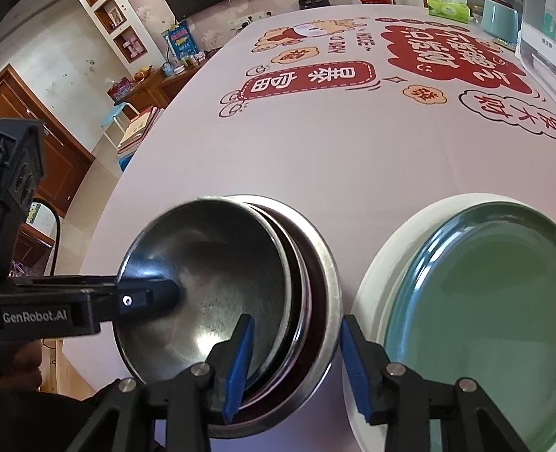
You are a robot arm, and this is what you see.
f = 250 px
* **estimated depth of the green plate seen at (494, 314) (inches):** 3.9
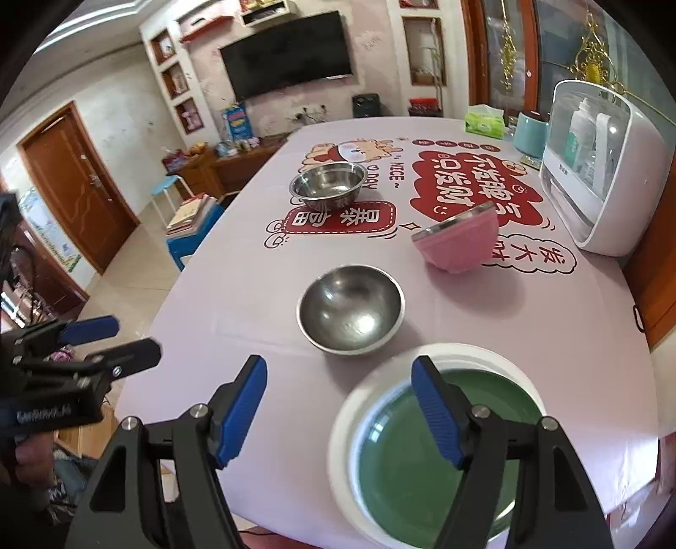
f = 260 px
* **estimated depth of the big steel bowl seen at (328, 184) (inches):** 20.0
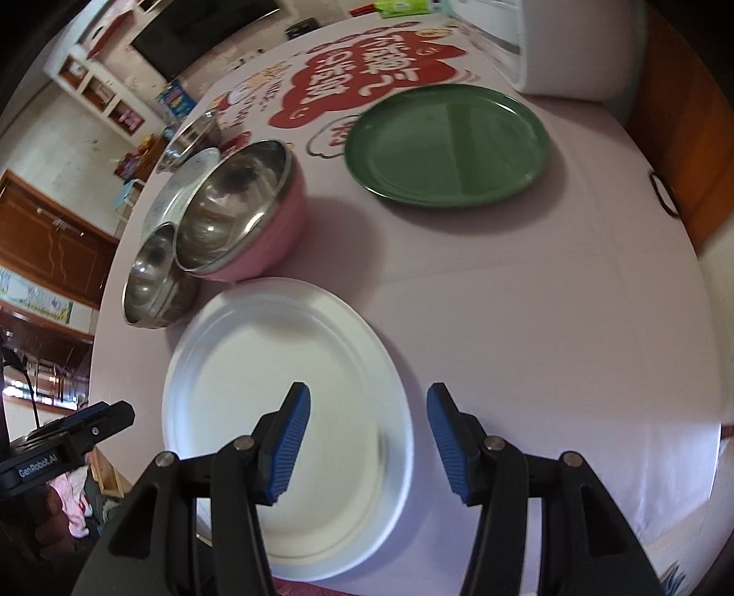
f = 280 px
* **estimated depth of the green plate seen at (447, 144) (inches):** 7.8
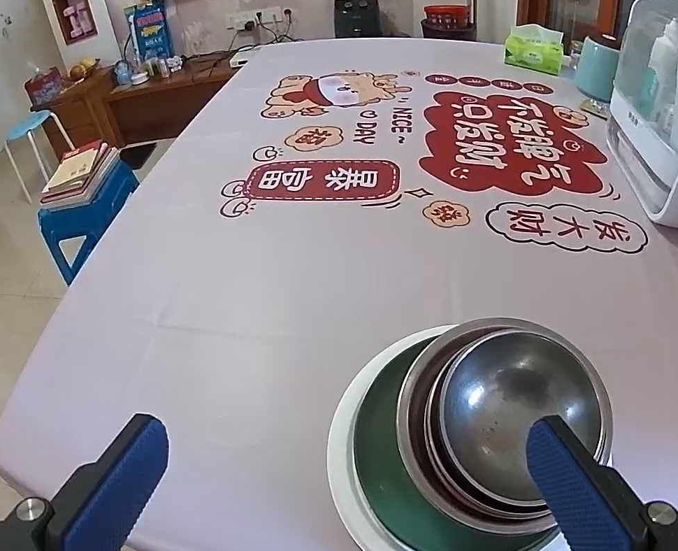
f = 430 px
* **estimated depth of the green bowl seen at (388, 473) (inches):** 10.7
